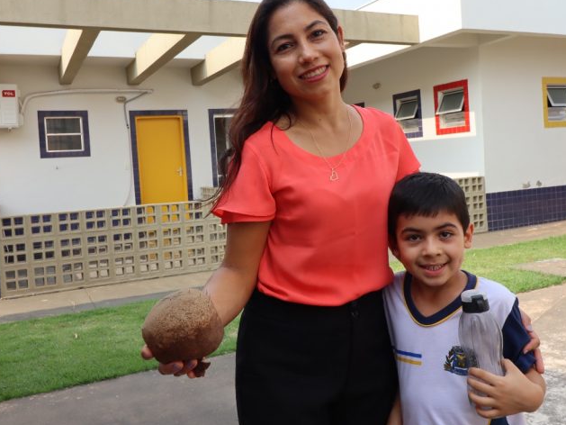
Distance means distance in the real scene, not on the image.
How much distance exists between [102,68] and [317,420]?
1004 centimetres

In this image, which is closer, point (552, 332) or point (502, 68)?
point (552, 332)

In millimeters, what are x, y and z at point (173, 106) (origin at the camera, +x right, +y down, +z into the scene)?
(-2040, -1976, 10963)

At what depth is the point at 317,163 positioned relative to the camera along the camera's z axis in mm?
1329

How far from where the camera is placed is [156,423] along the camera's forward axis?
3090 millimetres

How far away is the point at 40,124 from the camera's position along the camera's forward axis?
999 cm

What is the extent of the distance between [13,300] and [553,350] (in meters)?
5.21

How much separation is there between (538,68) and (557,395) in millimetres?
7711

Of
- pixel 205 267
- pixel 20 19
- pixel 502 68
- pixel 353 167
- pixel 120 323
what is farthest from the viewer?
pixel 502 68

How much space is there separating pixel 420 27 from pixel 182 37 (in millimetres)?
3449

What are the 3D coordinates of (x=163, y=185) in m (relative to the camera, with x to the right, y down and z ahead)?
(-2.21, -0.52, 10.99)

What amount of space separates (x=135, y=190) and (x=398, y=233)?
9713mm

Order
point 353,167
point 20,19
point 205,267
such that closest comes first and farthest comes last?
point 353,167 < point 20,19 < point 205,267

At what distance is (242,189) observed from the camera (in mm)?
1275

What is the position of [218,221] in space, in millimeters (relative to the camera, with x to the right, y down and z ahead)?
(-807, 100, 7420)

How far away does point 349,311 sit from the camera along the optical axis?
4.37ft

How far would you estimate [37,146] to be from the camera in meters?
9.98

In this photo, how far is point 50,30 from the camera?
359 inches

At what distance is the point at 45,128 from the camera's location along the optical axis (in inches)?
394

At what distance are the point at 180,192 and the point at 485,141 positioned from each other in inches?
217

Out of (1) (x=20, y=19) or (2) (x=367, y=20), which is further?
(2) (x=367, y=20)

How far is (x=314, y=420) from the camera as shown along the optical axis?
133 centimetres

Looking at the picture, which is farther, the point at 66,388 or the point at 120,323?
the point at 120,323
